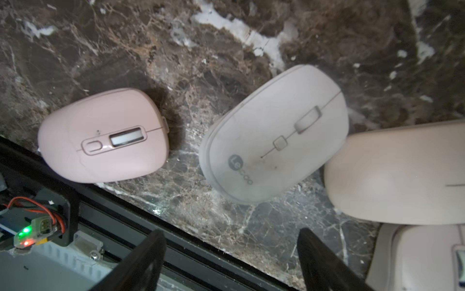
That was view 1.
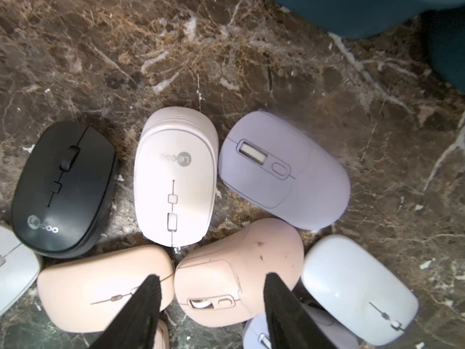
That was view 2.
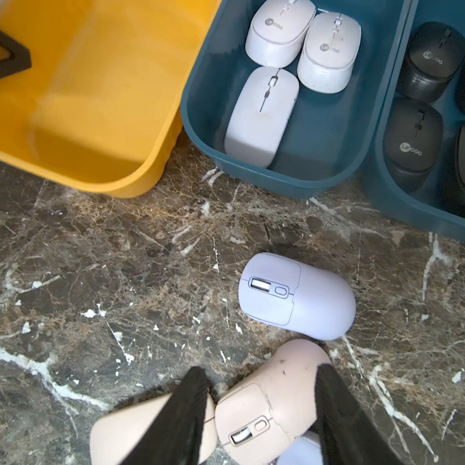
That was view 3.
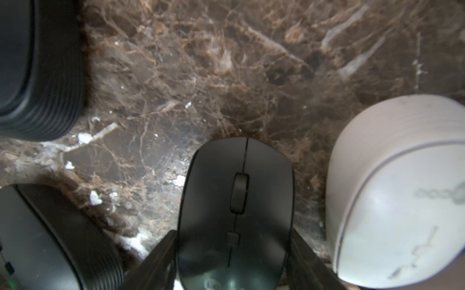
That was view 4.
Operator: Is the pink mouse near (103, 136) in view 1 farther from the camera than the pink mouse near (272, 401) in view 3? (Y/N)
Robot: N
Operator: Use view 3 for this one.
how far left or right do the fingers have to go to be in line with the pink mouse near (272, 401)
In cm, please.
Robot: 0.9 cm to the right
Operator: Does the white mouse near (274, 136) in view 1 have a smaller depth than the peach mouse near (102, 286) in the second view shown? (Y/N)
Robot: Y
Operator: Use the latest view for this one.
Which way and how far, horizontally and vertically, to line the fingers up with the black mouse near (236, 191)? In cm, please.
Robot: 0.2 cm to the right / 3.2 cm up
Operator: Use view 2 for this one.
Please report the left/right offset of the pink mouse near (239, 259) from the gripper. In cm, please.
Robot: 1.9 cm to the right
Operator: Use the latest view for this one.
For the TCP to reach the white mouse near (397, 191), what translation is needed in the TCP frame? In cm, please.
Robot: 6.4 cm to the right / 4.5 cm up / 1.3 cm back
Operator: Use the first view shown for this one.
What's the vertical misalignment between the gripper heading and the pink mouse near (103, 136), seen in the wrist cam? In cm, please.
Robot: 4.6 cm up
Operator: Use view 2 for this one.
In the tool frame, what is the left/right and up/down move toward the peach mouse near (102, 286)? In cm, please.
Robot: 8.7 cm to the left / 5.7 cm down
